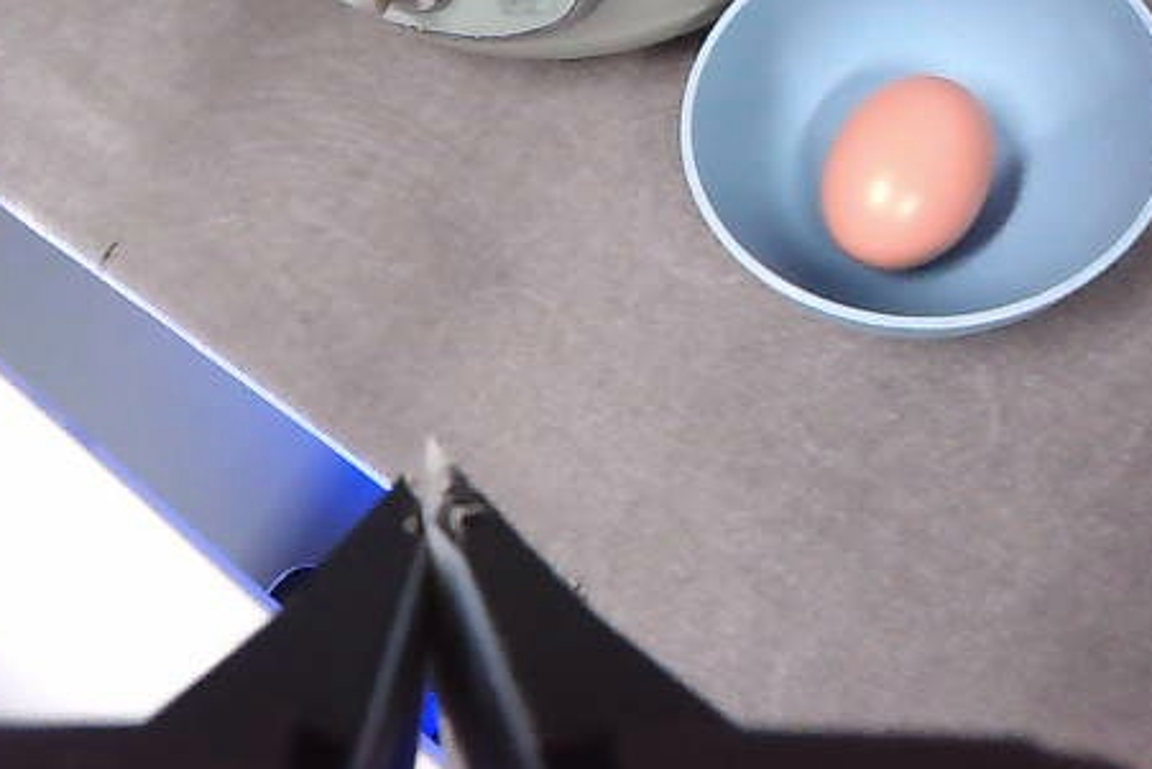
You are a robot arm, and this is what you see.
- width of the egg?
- 4.3 centimetres.
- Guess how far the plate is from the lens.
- 33.3 centimetres.
